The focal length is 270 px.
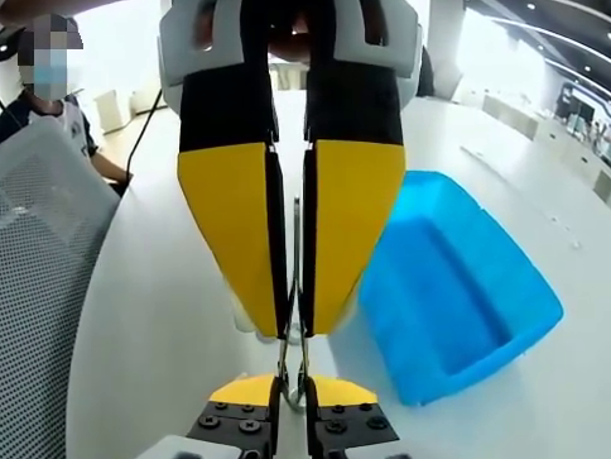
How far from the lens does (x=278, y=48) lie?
0.086m

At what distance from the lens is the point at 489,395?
4.57 inches

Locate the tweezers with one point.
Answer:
(296, 326)

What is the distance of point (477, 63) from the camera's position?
2.655 meters

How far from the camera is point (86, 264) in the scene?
204 mm

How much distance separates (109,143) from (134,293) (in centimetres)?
367.6

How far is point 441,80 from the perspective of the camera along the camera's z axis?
205.6 cm

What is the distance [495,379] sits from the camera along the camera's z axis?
12.3 cm

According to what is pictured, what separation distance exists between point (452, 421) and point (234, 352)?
14.0 cm

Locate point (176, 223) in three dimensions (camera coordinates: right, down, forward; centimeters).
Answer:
(-12.6, -0.8, 23.9)

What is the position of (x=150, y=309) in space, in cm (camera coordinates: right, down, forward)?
(-11.1, 5.5, 16.2)

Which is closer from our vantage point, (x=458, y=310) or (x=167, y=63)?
(x=167, y=63)

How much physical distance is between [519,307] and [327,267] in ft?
0.570

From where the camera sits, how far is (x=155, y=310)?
162 millimetres

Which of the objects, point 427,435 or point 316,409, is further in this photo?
point 427,435

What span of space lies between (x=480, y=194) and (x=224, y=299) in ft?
1.115

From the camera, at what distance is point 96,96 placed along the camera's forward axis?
2540mm

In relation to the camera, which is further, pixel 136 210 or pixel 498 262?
pixel 136 210
